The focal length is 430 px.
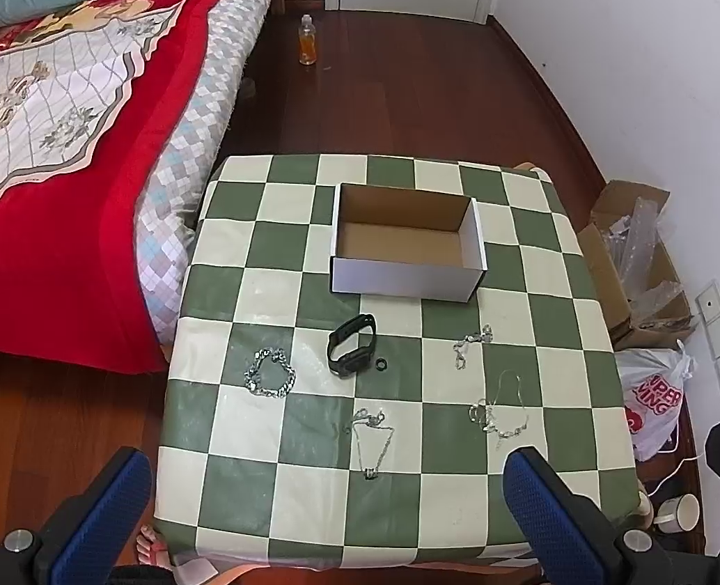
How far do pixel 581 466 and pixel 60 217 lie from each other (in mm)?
756

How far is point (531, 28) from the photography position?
1649mm

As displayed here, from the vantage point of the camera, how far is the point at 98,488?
0.249 ft

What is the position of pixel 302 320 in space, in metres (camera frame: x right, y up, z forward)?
(-0.067, -0.032, 0.496)

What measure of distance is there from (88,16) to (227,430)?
151.3 cm

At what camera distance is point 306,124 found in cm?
139.6

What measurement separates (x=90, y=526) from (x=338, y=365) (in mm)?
382

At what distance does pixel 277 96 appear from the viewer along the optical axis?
1.482 meters

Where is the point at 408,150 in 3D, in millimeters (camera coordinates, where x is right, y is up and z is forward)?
(164, 472, 1358)

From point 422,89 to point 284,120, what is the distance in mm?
591

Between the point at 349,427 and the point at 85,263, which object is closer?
the point at 349,427

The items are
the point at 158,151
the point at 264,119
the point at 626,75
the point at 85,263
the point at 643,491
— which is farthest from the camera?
the point at 264,119

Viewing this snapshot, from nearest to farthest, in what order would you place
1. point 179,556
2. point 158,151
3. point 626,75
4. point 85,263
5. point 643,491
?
point 179,556 < point 643,491 < point 85,263 < point 158,151 < point 626,75

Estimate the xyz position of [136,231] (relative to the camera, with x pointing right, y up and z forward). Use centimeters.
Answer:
(-30.0, 8.7, 52.0)

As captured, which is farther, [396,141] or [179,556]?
[396,141]

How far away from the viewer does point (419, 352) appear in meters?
0.486

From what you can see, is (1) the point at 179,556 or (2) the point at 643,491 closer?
(1) the point at 179,556

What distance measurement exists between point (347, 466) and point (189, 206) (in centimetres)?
44.5

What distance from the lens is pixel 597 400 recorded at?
46.9 cm

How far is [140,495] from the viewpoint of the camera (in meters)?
0.090

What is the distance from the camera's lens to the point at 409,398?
0.455 meters

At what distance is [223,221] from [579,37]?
1.558m

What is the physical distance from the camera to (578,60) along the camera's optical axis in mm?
1329
